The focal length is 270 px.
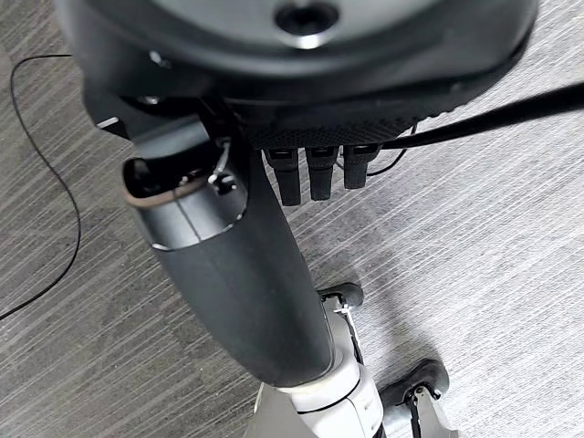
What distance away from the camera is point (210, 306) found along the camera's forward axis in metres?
0.08

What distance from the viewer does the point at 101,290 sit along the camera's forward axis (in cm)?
66.9

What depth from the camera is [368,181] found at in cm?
58.0

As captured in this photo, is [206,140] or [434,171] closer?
[206,140]

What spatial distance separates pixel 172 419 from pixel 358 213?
628 millimetres

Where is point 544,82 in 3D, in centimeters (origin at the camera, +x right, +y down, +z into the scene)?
(49.2, -28.2, 52.9)

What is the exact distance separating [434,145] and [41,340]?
3.428 feet

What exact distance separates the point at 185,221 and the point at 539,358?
2.371 feet

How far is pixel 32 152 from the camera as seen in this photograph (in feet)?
2.30

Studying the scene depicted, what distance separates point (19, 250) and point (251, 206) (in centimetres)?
94.0

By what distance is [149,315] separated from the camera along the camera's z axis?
2.127ft

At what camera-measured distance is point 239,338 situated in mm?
86

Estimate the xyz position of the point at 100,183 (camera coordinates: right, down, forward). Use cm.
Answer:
(-45.6, -10.5, 66.4)

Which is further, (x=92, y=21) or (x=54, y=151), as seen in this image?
(x=54, y=151)

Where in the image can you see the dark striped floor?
(474,237)

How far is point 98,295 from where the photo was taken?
0.67m

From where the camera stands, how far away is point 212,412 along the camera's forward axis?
61.8 cm

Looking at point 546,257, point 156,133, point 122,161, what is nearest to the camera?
point 156,133
